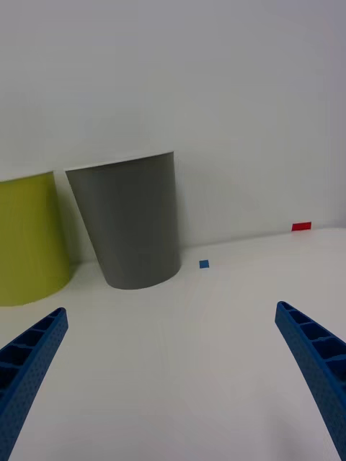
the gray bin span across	16.1 cm.
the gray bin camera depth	46.8 cm.
